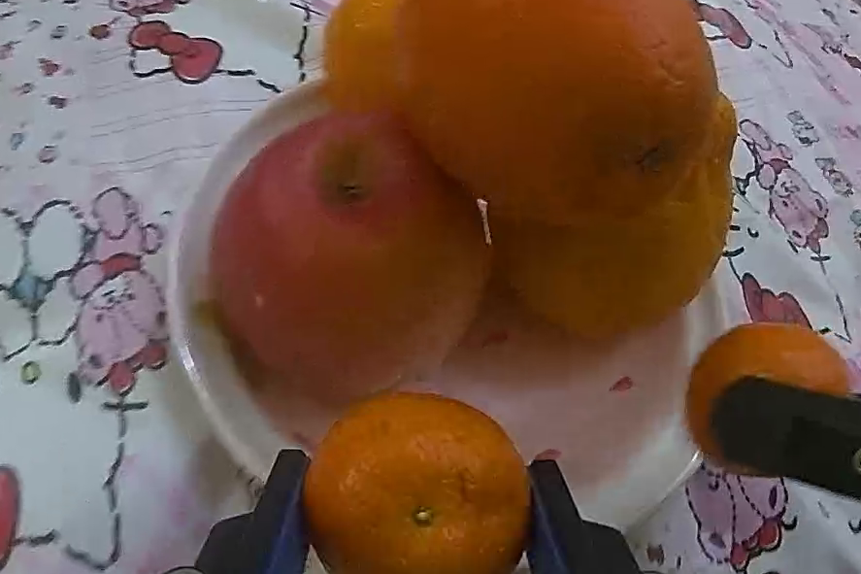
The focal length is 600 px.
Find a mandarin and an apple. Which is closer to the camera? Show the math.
Mandarin: at (417, 505), depth: about 9.7 cm
Apple: at (349, 253), depth: about 14.2 cm
Comparison: 9.7 < 14.2
Closer: mandarin
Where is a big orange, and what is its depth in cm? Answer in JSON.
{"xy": [558, 68], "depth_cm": 9.7}
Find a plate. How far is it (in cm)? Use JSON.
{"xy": [218, 379], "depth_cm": 16.3}
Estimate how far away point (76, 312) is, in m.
0.181
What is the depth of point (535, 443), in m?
0.195
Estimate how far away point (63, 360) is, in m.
0.172
